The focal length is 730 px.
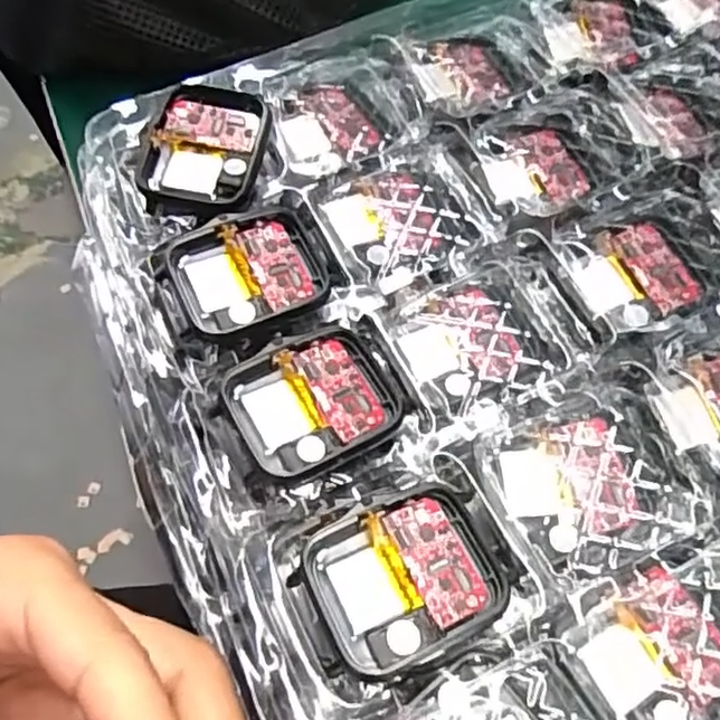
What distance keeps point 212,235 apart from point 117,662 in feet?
0.401

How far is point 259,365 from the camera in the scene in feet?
0.667

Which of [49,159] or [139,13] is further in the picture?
[49,159]

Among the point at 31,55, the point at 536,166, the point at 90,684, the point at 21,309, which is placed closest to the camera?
the point at 90,684

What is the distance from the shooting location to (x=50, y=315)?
1163 millimetres

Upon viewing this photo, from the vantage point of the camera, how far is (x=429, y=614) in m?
0.171

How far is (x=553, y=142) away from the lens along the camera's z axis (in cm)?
25.6

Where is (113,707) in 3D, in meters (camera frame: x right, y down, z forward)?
(-0.053, 0.075, 0.158)

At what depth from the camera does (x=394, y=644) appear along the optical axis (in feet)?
0.544

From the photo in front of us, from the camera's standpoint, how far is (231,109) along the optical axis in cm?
24.2

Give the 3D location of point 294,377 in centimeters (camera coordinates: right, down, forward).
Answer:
(-1.8, 0.5, 20.3)

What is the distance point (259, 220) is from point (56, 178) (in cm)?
117.5

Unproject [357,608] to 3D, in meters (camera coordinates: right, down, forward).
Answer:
(-0.001, 0.059, 0.173)

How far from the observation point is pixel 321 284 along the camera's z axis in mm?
220

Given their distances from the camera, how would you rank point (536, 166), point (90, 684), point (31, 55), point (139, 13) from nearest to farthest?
point (90, 684), point (536, 166), point (139, 13), point (31, 55)

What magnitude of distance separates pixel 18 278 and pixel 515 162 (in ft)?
3.680

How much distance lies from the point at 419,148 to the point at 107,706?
0.615 ft

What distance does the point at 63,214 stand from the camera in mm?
1243

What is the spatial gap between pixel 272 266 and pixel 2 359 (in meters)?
1.070

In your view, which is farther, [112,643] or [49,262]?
[49,262]

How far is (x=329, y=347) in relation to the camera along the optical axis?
0.682 ft

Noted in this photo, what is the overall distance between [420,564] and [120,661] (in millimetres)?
72

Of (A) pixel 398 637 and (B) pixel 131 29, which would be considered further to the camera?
(B) pixel 131 29
